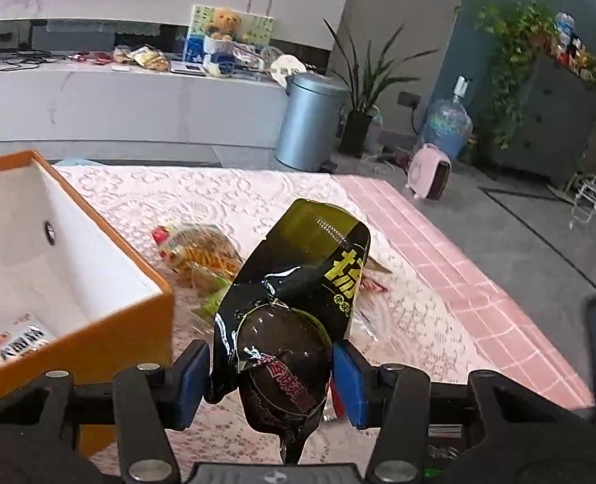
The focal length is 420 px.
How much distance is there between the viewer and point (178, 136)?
173.2 centimetres

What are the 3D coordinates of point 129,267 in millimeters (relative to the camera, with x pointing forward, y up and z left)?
(239, -16, 102)

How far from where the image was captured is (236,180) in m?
0.62

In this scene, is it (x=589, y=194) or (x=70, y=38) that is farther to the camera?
(x=589, y=194)

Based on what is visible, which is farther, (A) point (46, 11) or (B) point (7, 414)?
(A) point (46, 11)

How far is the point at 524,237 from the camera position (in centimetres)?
194.8

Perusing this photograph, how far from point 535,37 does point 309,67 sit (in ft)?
5.40

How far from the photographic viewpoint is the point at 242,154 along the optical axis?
1.82 meters

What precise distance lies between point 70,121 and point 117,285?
5.115 feet

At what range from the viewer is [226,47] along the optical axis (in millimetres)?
1704

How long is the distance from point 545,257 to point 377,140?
1.12 m

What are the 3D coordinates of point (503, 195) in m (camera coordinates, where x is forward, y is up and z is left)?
(2.426, 0.301, -1.311)

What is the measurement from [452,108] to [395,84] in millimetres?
375

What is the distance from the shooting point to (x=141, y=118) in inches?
63.59

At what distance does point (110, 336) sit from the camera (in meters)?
0.19

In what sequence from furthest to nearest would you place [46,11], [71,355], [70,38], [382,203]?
1. [70,38]
2. [46,11]
3. [382,203]
4. [71,355]

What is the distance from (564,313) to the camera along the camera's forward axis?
1426mm

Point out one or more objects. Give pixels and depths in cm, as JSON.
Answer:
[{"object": "small white packet", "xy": [13, 344], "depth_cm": 25.9}, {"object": "crinkly black-and-yellow foil snack bag", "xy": [301, 308], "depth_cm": 14.8}]
